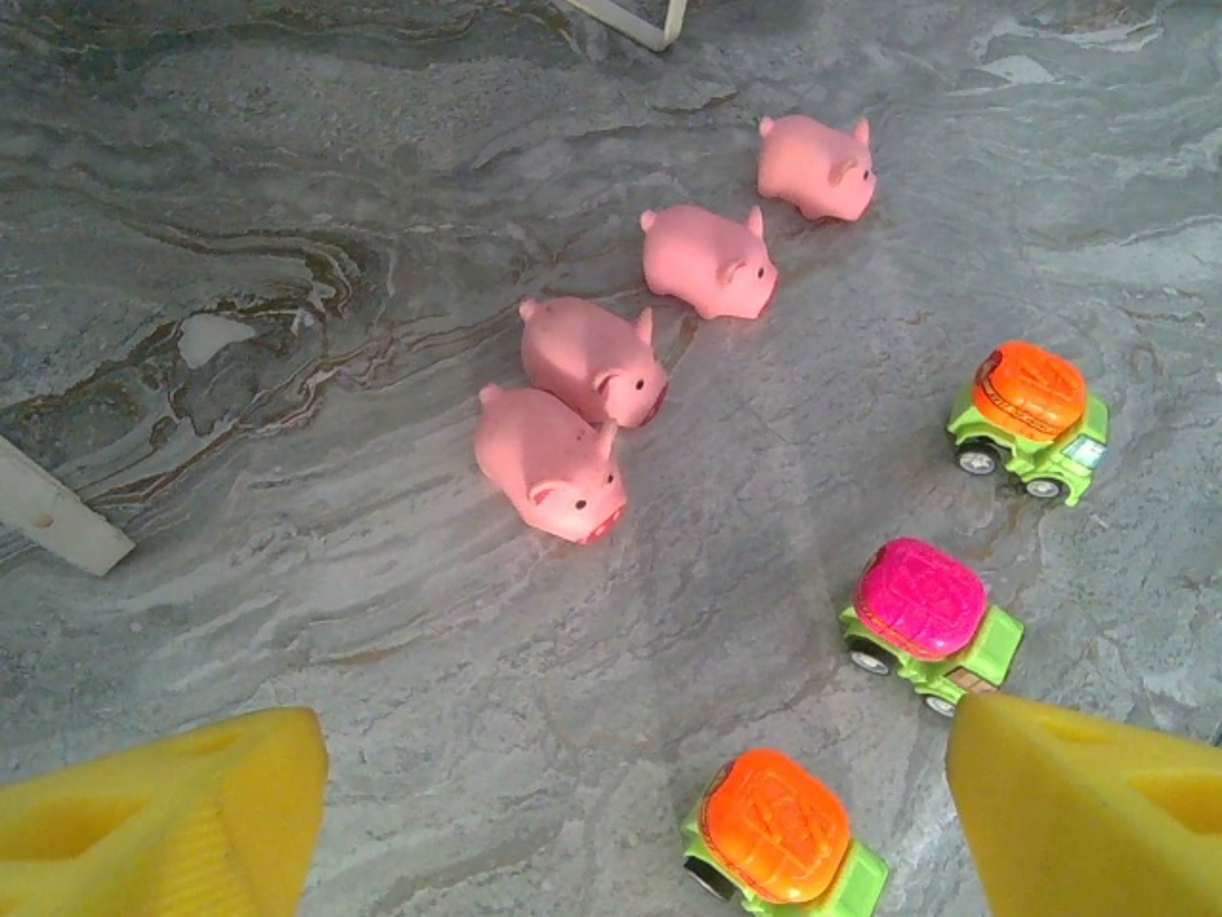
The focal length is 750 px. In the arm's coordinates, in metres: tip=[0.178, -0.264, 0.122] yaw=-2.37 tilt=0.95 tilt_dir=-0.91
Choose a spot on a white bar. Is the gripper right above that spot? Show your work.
White bar: pixel (41, 507)
Where the gripper would land: (566, 802)
Error right in the picture ~ -0.120 m
Error up in the picture ~ 0.054 m
Picture right, in the arm's axes = (cos(yaw), sin(yaw)) = (cos(-2.37), sin(-2.37)) = (-0.717, -0.697)
Picture up, in the arm's axes = (-sin(yaw), cos(yaw)) = (0.697, -0.717)
Move = error right * picture right + error up * picture up = -0.120 * (-0.717, -0.697) + 0.054 * (0.697, -0.717) = (0.124, 0.045) m
Goal = tip + move = (0.178, -0.264) + (0.124, 0.045) = (0.302, -0.219) m
Distance to move = sqrt(0.124**2 + 0.045**2) = 0.132 m
Lined up (within 0.02 m)? 0.132 >= 0.02, so no
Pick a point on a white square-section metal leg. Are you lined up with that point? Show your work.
White square-section metal leg: pixel (642, 37)
Where the gripper would land: (566, 802)
Error right in the picture ~ 0.019 m
Error up in the picture ~ 0.297 m
Picture right, in the arm's axes = (cos(yaw), sin(yaw)) = (cos(-2.37), sin(-2.37)) = (-0.717, -0.697)
Picture up, in the arm's axes = (-sin(yaw), cos(yaw)) = (0.697, -0.717)
Move = error right * picture right + error up * picture up = 0.019 * (-0.717, -0.697) + 0.297 * (0.697, -0.717) = (0.193, -0.226) m
Goal = tip + move = (0.178, -0.264) + (0.193, -0.226) = (0.371, -0.490) m
Distance to move = sqrt(0.193**2 + (-0.226)**2) = 0.297 m
Lined up (within 0.02 m)? 0.297 >= 0.02, so no
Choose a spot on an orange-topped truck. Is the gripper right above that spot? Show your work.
Orange-topped truck: pixel (1028, 415)
Where the gripper would land: (566, 802)
Error right in the picture ~ 0.130 m
Error up in the picture ~ 0.104 m
Picture right, in the arm's axes = (cos(yaw), sin(yaw)) = (cos(-2.37), sin(-2.37)) = (-0.717, -0.697)
Picture up, in the arm's axes = (-sin(yaw), cos(yaw)) = (0.697, -0.717)
Move = error right * picture right + error up * picture up = 0.130 * (-0.717, -0.697) + 0.104 * (0.697, -0.717) = (-0.021, -0.165) m
Goal = tip + move = (0.178, -0.264) + (-0.021, -0.165) = (0.157, -0.429) m
Distance to move = sqrt((-0.021)**2 + (-0.165)**2) = 0.166 m
Lined up (within 0.02 m)? 0.166 >= 0.02, so no
